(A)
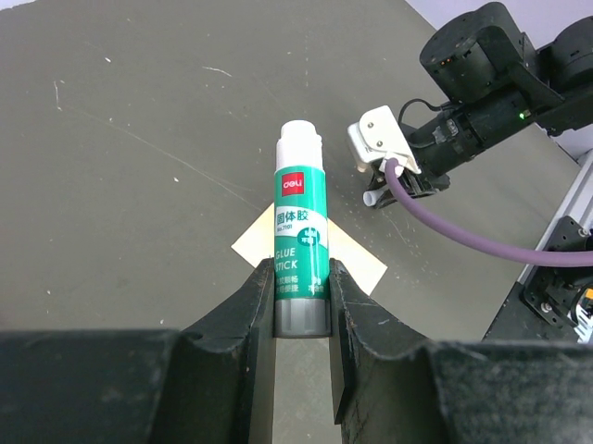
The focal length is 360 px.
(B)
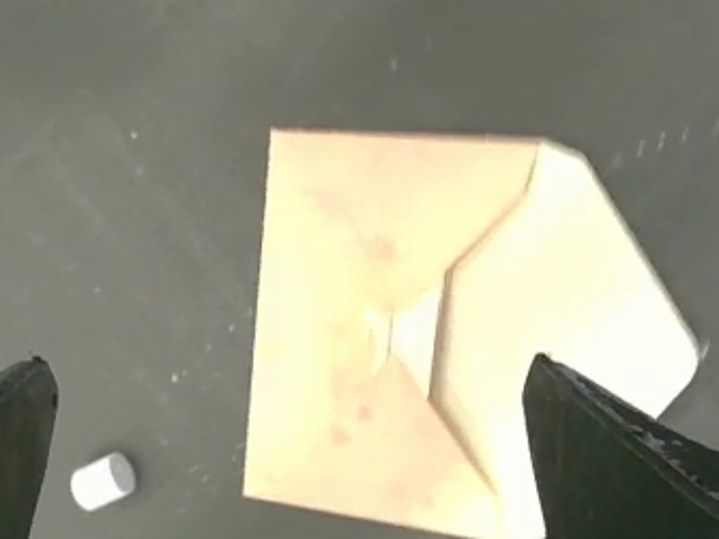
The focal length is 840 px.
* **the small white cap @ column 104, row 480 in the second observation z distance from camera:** 14 inches.
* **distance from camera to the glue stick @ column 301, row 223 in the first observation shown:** 5 inches.
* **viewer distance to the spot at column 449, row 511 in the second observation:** 14 inches.
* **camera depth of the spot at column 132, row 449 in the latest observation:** 15 inches.
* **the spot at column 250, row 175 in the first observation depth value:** 18 inches.
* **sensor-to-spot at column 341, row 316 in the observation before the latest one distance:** 4 inches.
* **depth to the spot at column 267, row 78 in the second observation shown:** 14 inches.
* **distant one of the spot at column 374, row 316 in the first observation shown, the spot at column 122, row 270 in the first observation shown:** The spot at column 122, row 270 in the first observation shown.
